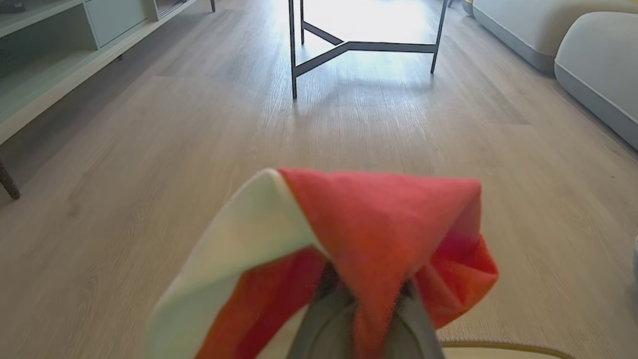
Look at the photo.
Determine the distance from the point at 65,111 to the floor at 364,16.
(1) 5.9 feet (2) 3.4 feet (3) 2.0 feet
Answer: (1) 5.9 feet
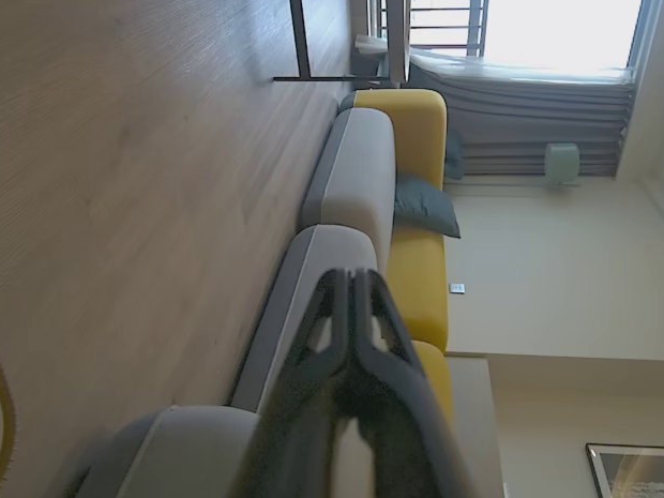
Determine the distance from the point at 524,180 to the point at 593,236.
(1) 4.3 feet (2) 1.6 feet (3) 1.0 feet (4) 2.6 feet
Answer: (4) 2.6 feet
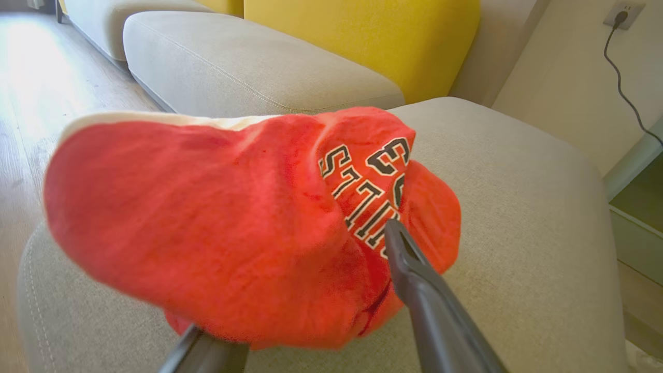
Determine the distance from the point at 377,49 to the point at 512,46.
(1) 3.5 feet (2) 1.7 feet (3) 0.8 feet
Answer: (2) 1.7 feet
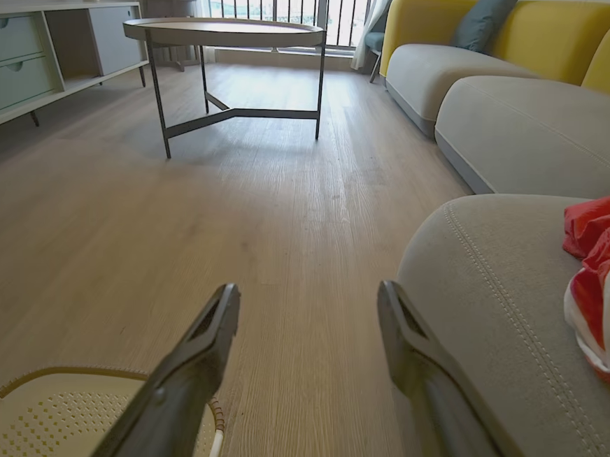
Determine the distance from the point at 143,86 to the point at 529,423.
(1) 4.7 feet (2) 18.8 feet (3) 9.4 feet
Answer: (3) 9.4 feet
